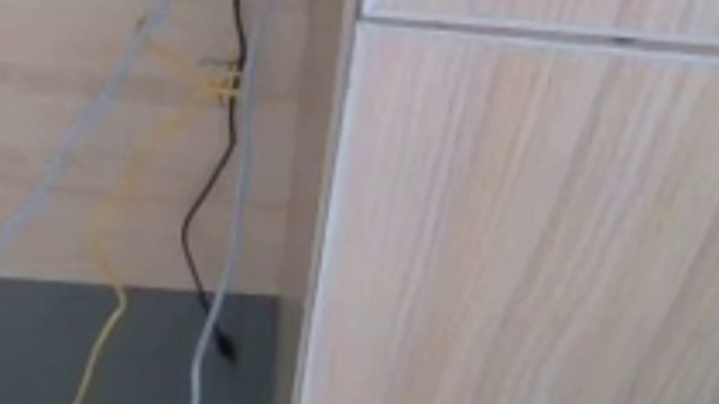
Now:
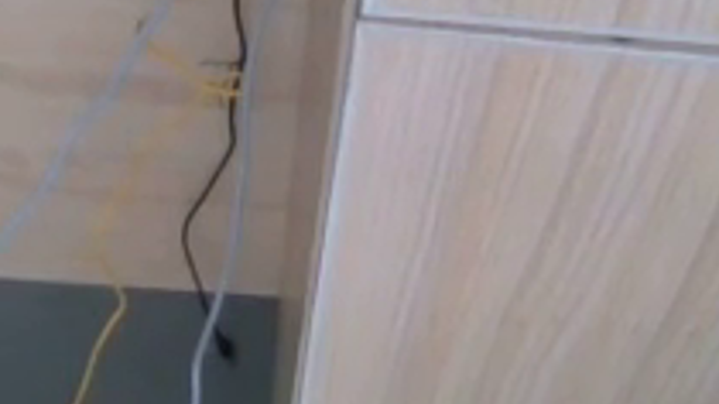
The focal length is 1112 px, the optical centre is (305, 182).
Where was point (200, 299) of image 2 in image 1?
[200, 299]
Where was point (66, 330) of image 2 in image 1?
[66, 329]
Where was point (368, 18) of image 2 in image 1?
[367, 18]
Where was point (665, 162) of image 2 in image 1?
[667, 163]
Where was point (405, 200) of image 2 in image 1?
[406, 200]
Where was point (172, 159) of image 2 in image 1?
[172, 158]
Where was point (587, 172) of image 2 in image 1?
[588, 173]
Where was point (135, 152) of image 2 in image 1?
[134, 151]
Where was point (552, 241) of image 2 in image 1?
[554, 242]
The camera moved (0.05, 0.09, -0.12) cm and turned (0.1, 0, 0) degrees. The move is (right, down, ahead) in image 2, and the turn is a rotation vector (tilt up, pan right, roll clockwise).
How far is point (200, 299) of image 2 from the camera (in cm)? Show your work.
Same point in image 1: (200, 299)
Lens distortion: small
With the camera's turn undone = (200, 299) rotated by (-0.1, 0, 0) degrees = (200, 301)
Parallax in y = 301 - 299 = 2 px, too small to triangulate
Depth by eye ≈ 116.4 cm
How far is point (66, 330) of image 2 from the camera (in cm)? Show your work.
Same point in image 1: (66, 329)
Lens distortion: small
With the camera's turn undone = (66, 329) rotated by (-0.1, 0, 0) degrees = (66, 331)
Parallax in y = 331 - 330 = 1 px, too small to triangulate
Depth by eye ≈ 114.0 cm
